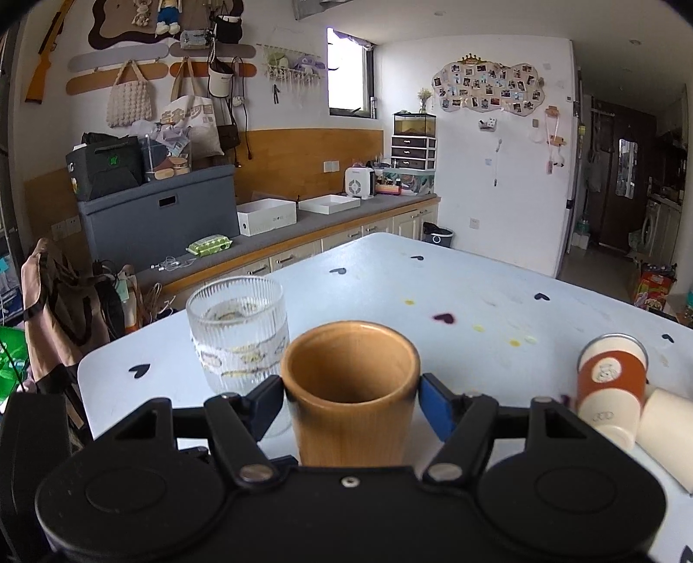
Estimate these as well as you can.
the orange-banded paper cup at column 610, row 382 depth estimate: 0.200 m
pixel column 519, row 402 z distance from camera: 0.277 m
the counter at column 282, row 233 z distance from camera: 1.524 m
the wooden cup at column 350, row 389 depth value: 0.177 m
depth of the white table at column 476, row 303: 0.454 m
